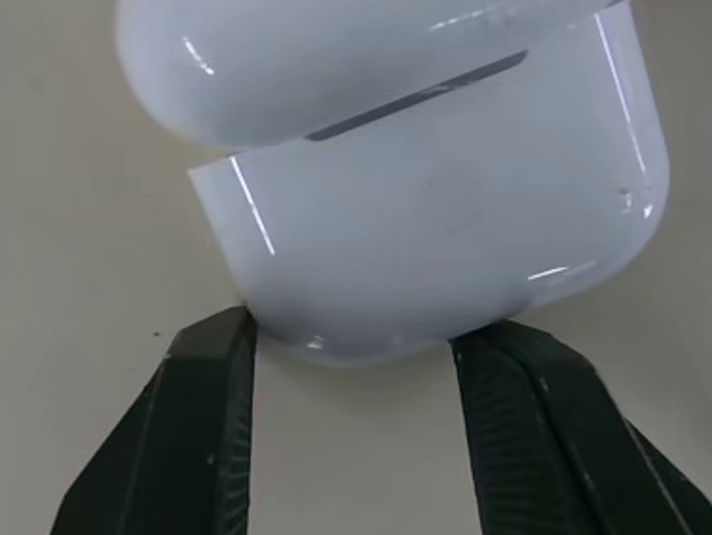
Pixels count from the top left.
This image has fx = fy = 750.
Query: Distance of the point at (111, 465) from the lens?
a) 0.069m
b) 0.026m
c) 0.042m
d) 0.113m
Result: a
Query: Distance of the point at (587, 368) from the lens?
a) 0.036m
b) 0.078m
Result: b
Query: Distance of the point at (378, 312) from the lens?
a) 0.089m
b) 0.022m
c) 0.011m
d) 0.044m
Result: a
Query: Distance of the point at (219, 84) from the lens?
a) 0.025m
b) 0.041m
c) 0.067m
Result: c
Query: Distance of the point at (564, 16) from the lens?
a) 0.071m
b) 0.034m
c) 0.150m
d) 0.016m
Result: a
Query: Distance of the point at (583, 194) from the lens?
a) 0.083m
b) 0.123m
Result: a
